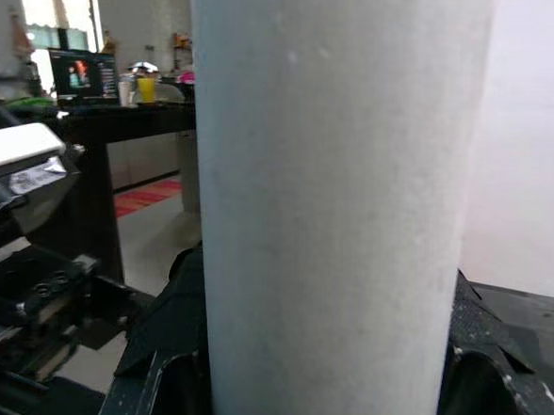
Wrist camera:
Operator: What is the distance between the spot at (357, 304) and the leg located at (334, 203), measured point to point? I need it in millimetres. No need to be exact. Leave out the unit.
Robot: 14
Operator: Estimate depth: the leg located at (334, 203). I need it in millimetres. No need to be exact. Leave out the unit.
Robot: 49
Operator: From the viewpoint of this shot, is the spot at (65, 296) under 80 millimetres away? Return a boolean.
Robot: false
Operator: The spot at (390, 279) and the spot at (8, 366): which one is nearer to the camera?
Robot: spot at (390, 279)
